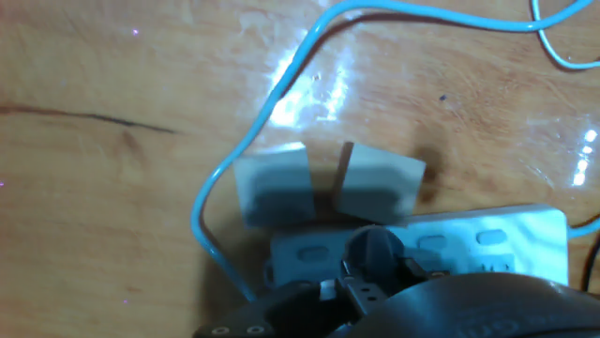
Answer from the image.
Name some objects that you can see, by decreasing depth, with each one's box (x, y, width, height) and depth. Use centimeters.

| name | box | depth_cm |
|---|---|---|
| blue cable | [190, 0, 403, 301] | 31.4 |
| white power strip | [271, 205, 297, 80] | 30.5 |

